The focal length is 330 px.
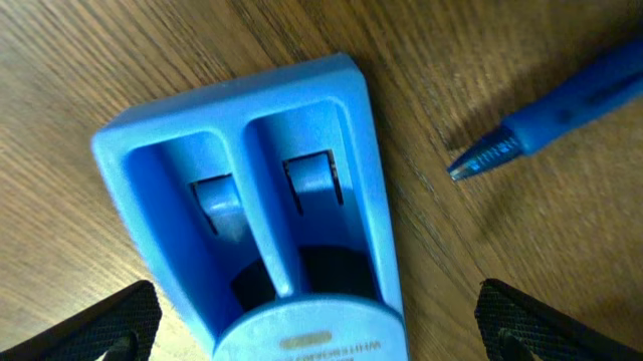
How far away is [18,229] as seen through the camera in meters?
0.09

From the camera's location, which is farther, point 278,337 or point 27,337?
point 27,337

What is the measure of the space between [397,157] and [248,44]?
0.152 feet

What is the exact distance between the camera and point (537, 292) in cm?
12.1

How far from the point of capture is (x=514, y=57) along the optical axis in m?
0.08

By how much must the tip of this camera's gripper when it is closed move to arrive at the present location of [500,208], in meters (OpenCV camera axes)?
(0.056, -0.025, 0.004)

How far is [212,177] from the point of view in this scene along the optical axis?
77 mm

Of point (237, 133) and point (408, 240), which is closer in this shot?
point (237, 133)

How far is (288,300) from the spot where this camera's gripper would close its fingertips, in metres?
0.02

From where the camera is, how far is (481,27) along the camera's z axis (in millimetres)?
73

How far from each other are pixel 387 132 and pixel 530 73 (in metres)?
0.04

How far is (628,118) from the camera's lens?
0.288ft

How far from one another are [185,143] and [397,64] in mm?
51

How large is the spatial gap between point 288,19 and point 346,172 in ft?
0.12

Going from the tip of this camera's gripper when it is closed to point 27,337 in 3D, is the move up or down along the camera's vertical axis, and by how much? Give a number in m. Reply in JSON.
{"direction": "down", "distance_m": 0.020}

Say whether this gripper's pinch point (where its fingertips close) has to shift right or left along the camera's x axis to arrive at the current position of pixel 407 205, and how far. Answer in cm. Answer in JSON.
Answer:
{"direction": "right", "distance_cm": 2.6}

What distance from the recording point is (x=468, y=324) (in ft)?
0.42

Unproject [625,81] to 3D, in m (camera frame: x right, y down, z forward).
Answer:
(0.067, -0.022, 0.071)

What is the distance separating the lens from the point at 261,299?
0.271ft

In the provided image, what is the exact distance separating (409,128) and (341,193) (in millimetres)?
24

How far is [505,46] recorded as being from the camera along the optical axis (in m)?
0.08

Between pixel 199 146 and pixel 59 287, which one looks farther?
pixel 59 287

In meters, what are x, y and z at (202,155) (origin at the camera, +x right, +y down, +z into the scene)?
(-0.027, -0.006, 0.073)

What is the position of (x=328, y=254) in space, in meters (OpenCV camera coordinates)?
(0.002, 0.019, 0.087)

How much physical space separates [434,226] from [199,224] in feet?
0.22
